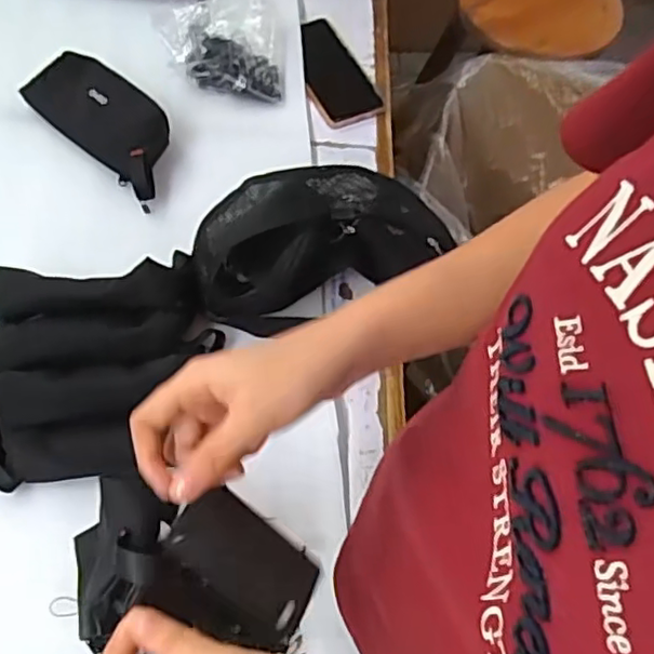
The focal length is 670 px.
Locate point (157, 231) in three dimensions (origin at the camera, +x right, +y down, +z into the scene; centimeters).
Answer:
(-18.5, -10.2, 69.8)

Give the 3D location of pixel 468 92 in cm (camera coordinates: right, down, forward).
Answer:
(22.7, -39.2, 116.7)

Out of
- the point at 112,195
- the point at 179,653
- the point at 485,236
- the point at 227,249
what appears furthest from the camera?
the point at 112,195

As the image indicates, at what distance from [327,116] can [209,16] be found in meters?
0.183

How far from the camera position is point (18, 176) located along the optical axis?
27.79 inches

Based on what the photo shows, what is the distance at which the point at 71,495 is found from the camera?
544mm

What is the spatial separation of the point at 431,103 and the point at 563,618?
1.118 m

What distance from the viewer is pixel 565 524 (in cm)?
22.6

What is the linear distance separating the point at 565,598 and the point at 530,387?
7.4cm

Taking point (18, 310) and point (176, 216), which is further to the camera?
point (176, 216)

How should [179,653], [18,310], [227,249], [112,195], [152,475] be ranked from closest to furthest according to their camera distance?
[179,653], [152,475], [18,310], [227,249], [112,195]

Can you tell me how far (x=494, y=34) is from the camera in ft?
4.007

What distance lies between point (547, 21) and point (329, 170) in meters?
0.752

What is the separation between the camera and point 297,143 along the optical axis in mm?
790

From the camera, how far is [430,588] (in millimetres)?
330

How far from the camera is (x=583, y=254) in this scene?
0.255 meters

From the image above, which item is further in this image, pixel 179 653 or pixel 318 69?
pixel 318 69

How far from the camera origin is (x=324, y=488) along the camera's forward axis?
23.79 inches

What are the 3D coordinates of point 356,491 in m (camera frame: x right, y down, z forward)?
(0.023, 0.149, 0.610)

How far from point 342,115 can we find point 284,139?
7.7 cm

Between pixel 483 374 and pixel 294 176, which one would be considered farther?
pixel 294 176

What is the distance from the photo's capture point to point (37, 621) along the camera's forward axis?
506 millimetres

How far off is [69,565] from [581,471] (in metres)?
0.443
